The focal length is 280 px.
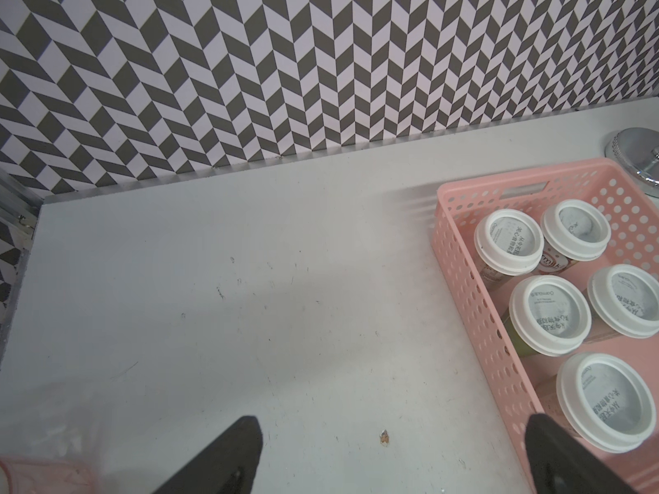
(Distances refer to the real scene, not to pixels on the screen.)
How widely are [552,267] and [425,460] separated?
253 millimetres

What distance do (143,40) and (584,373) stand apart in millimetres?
533

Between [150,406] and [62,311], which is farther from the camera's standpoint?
[62,311]

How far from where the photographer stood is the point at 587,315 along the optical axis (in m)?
0.21

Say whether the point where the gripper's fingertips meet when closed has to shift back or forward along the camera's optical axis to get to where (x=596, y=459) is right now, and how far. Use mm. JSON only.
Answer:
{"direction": "back", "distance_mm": 37}

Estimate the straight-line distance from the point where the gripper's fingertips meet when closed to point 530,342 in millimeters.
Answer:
213

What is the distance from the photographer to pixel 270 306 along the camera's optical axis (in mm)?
334

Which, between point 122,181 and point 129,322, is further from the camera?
point 122,181

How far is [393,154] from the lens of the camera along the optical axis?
0.45m

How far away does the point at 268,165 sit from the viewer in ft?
1.54

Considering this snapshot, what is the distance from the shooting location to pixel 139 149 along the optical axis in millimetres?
436

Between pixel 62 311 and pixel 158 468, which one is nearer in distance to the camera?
pixel 158 468

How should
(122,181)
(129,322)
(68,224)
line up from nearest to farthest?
(129,322) < (68,224) < (122,181)

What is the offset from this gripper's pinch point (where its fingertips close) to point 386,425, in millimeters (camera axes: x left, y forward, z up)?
(-39, 165, -108)

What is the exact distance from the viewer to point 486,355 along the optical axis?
10.10 inches

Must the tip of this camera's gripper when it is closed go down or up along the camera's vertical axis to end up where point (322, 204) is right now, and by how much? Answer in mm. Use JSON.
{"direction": "up", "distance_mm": 110}

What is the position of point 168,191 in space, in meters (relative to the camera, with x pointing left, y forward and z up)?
(0.218, 0.440, 0.070)

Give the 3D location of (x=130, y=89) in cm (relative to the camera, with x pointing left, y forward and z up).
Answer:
(22.3, 38.1, 16.9)

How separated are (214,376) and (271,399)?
64 millimetres

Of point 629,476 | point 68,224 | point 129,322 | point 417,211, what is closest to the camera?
point 629,476

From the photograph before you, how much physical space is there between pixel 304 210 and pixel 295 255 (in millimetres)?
67

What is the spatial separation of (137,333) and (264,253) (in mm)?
150

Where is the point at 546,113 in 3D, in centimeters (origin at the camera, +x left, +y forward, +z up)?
(-44.3, 50.7, 25.8)

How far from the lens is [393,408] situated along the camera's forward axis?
0.858ft

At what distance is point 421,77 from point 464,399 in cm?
42.4

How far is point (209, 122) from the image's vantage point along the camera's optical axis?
422 mm

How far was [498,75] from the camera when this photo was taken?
0.44 m
